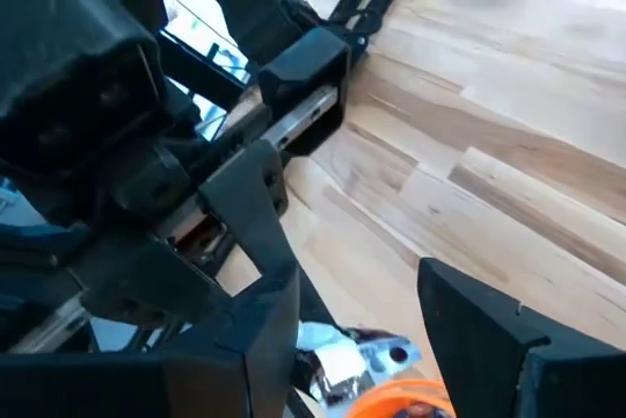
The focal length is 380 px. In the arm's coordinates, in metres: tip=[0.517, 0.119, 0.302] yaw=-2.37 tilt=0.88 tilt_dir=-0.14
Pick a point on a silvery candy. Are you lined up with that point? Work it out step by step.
Silvery candy: pixel (348, 350)
Going straight down, the gripper lands at: (540, 309)
Gap right in the image: about 0.000 m
Gap up in the image: about -0.021 m
Image right, in the arm's axes = (cos(yaw), sin(yaw)) = (cos(-2.37), sin(-2.37)) = (-0.717, -0.697)
Image up, in the arm's axes = (-sin(yaw), cos(yaw)) = (0.697, -0.717)
Move = gap right * image right + gap up * image up = 0.000 * (-0.717, -0.697) + (-0.021) * (0.697, -0.717) = (-0.015, 0.015) m
Goal = tip + move = (0.517, 0.119) + (-0.015, 0.015) = (0.502, 0.134) m
Distance to move = sqrt((-0.015)^2 + 0.015^2) = 0.021 m
Lined up (within 0.02 m)? 0.021 >= 0.02, so no
